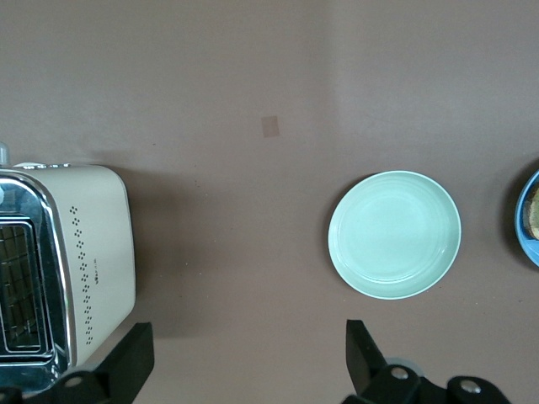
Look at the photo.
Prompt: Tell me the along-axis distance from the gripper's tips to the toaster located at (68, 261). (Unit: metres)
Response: 0.179 metres forward.

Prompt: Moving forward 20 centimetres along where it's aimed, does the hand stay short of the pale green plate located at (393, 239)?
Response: yep

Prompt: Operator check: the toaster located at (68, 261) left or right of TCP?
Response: Pretty sure it's left.

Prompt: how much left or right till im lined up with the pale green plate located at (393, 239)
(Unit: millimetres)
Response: Just about 197 millimetres right.

